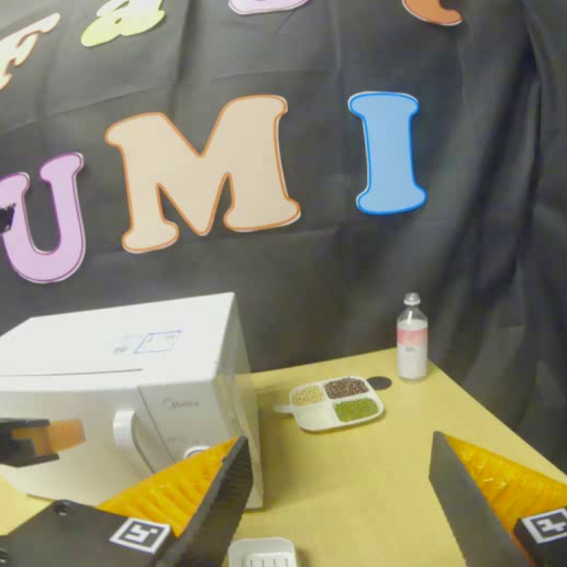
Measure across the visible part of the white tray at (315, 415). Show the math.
Physical size ≈ 16.2 cm
Edges: (287, 413), (377, 395)
Size in pixels = sqrt((377 - 287)^2 + (413 - 395)^2) = 92 px
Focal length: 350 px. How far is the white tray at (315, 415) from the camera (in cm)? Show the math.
Depth = focal length * physical size / size in pixels = 350 * 16.2 / 92 = 61.6 cm
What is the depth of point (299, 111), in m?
0.603
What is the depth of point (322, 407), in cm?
59.0
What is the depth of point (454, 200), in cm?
72.1
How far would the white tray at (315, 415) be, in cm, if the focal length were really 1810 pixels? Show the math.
Depth = focal length * physical size / size in pixels = 1810 * 16.2 / 92 = 318.7 cm
